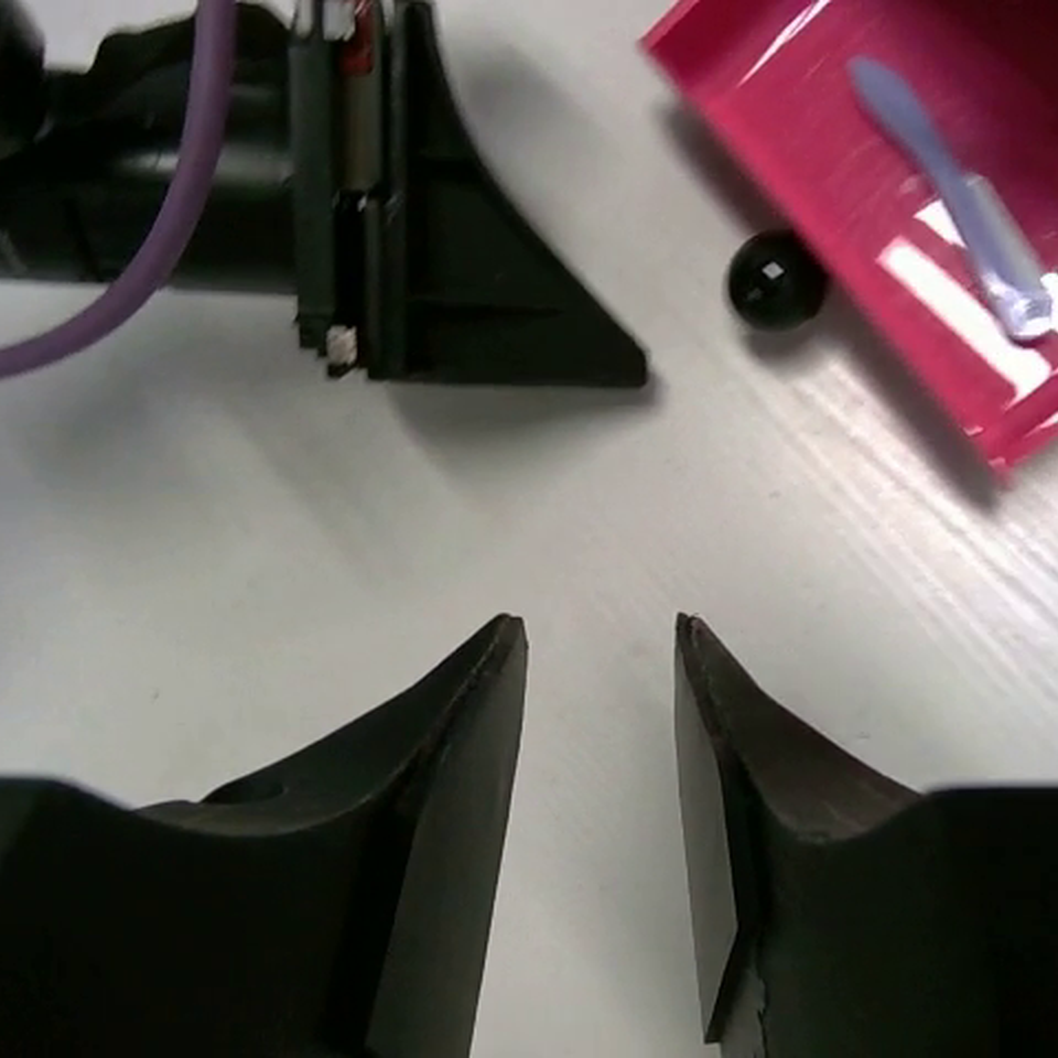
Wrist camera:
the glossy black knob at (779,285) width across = 2.7 cm
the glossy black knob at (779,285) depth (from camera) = 24.7 cm
